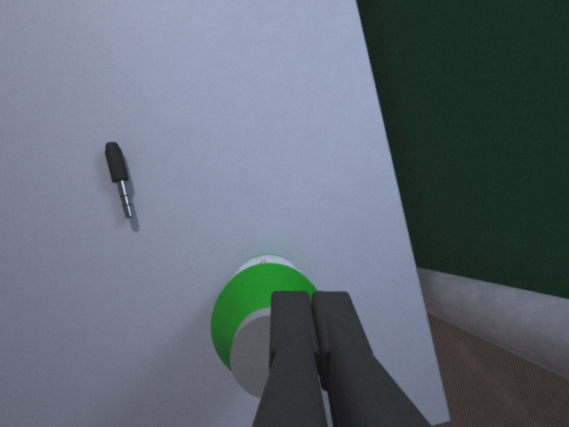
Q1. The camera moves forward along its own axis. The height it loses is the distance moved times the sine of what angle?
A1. 85 degrees

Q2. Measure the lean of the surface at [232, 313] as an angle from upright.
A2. 30 degrees

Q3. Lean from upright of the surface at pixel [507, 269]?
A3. 0 degrees

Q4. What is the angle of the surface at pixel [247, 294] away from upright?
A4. 30 degrees

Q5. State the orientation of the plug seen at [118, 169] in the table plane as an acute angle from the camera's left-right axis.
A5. 75 degrees

